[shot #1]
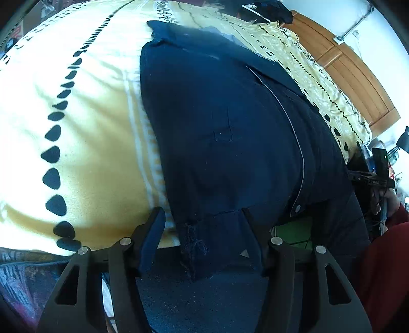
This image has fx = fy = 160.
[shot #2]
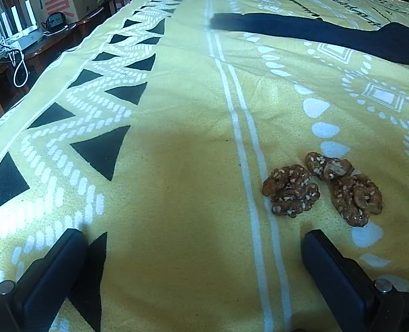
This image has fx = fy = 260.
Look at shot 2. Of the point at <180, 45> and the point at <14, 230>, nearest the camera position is the point at <14, 230>.
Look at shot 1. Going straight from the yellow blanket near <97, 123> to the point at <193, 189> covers 0.13 m.
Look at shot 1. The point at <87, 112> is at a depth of 0.14 m.
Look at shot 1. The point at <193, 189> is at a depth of 0.14 m.
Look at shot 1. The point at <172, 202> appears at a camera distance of 0.14 m.
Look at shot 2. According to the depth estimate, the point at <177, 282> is 0.08 m from the camera.
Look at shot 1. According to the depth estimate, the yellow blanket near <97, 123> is 0.14 m from the camera.
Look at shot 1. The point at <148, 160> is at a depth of 0.15 m.
